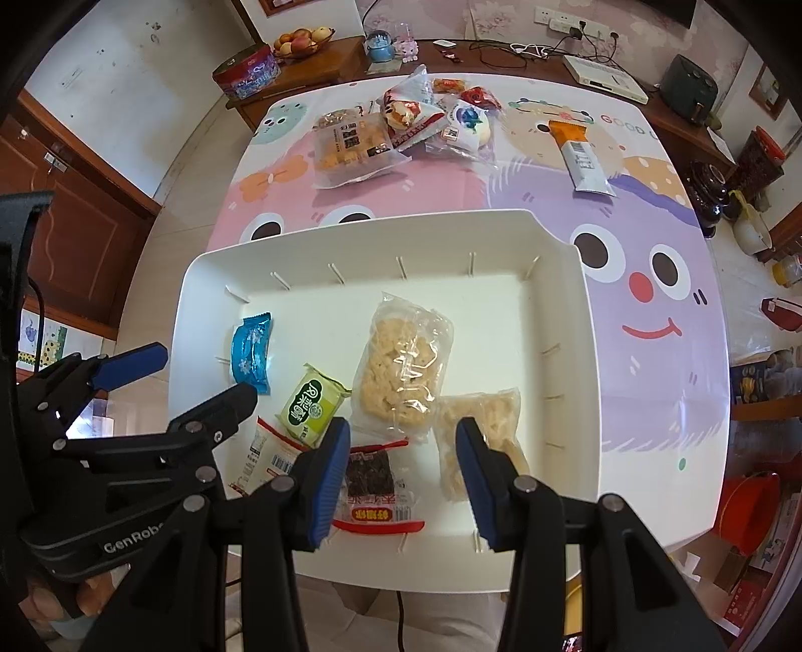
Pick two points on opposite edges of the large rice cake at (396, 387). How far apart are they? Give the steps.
Physical span ≈ 11.0 cm
Opposite edges: (384, 432), (419, 306)
Apparent span = √((419 - 384)² + (432 - 306)²) = 131 px
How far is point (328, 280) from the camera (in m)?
0.279
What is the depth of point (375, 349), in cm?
23.9
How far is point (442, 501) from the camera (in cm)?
23.0
